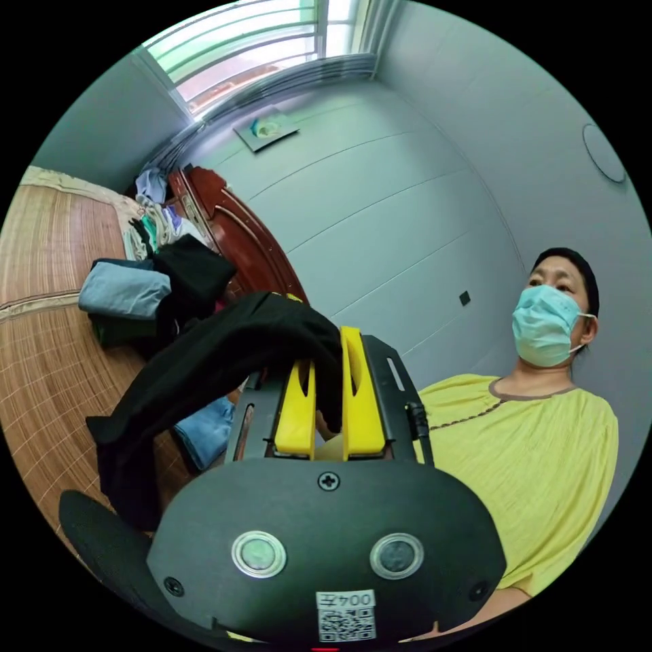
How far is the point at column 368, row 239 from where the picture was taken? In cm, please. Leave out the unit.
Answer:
104.0
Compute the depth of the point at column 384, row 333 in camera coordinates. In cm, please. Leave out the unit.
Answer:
110.2
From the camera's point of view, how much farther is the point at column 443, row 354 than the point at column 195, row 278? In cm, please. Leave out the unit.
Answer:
47.6
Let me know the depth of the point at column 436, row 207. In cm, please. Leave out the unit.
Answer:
99.7
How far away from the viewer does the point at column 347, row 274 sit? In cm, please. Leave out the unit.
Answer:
106.9
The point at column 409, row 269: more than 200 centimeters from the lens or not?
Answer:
no
